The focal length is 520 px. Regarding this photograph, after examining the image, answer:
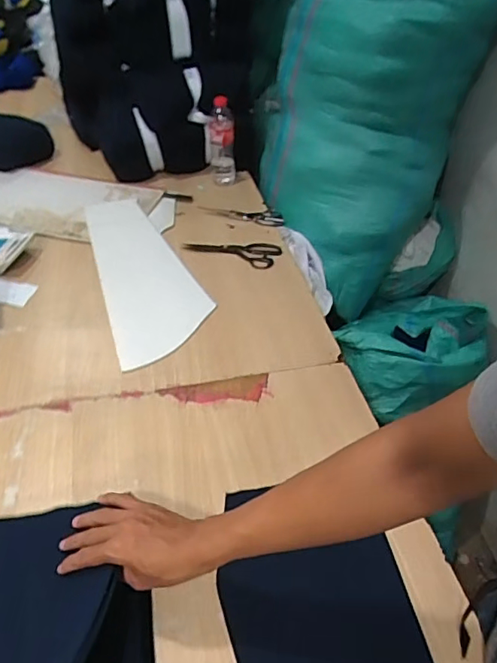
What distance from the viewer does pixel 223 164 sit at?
1.389m

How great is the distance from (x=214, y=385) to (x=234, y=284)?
276 mm

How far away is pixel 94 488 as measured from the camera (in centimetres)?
72.9

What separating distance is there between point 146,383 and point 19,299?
35.8 cm

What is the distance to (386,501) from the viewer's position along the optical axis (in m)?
0.445

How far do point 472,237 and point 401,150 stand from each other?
0.302 metres

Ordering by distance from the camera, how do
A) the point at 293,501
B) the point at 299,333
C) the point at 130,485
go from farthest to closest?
the point at 299,333 → the point at 130,485 → the point at 293,501

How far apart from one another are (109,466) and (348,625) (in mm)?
382

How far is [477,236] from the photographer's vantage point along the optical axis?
1.317m

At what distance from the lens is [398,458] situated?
43.9cm

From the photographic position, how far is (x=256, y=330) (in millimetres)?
969

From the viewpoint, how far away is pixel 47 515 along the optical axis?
66.2 cm

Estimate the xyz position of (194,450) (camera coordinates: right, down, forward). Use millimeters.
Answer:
(-81, 179, 780)

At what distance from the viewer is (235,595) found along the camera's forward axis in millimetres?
615

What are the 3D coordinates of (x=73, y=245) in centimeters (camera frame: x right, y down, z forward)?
(-39.6, -19.4, 118.5)

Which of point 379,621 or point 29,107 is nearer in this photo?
point 379,621

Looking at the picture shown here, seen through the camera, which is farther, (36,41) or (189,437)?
(36,41)

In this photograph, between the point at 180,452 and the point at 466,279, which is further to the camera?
the point at 466,279

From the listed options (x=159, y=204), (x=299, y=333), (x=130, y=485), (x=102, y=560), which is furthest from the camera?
(x=159, y=204)

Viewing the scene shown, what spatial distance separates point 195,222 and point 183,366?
1.656ft

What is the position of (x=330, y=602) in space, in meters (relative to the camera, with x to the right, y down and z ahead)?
(0.096, 0.319, 0.610)

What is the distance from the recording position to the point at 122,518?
0.580m

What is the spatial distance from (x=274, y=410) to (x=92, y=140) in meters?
1.252
